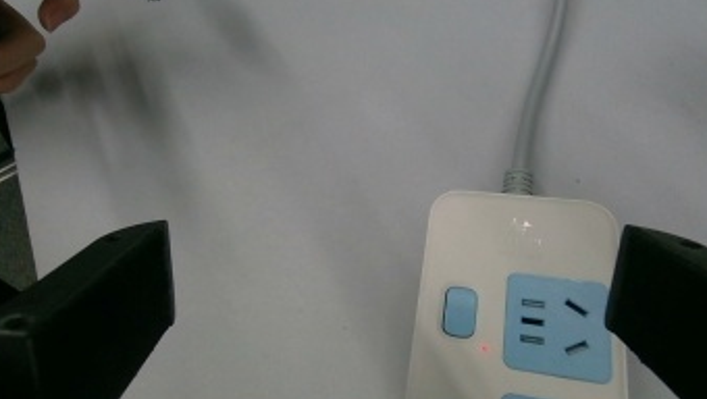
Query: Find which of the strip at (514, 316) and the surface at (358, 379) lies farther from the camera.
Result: The more distant is the surface at (358, 379).
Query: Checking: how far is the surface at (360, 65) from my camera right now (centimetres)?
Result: Somewhere near 26.6 cm.
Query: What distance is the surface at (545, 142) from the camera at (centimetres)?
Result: It's about 22.3 cm away.
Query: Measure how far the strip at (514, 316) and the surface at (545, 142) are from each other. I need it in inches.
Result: Just about 3.9 in.
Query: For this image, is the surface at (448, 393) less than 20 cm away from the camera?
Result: yes
